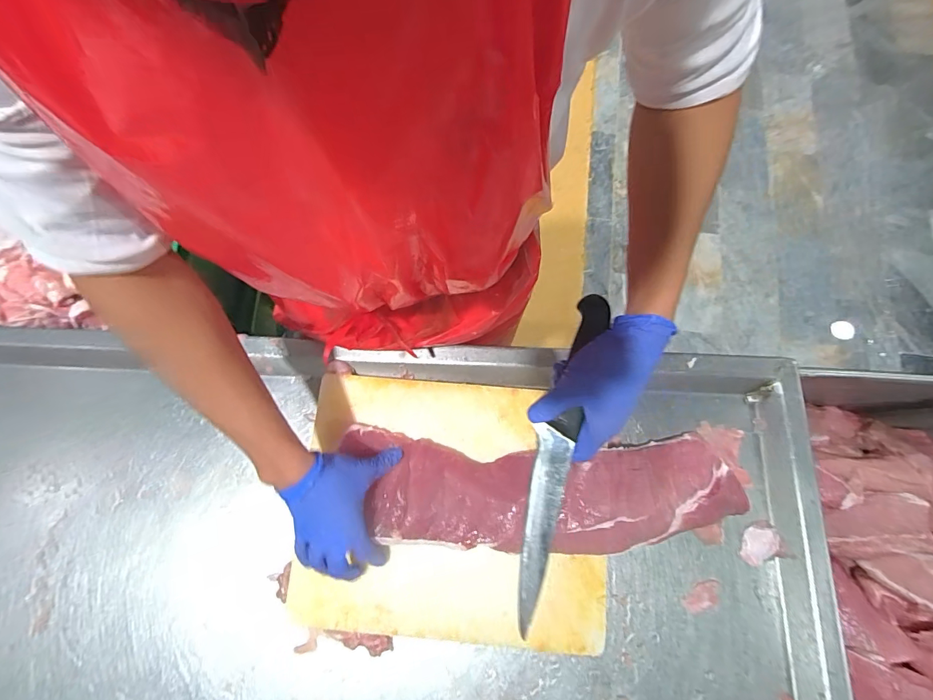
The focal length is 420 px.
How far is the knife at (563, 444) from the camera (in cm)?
41.5
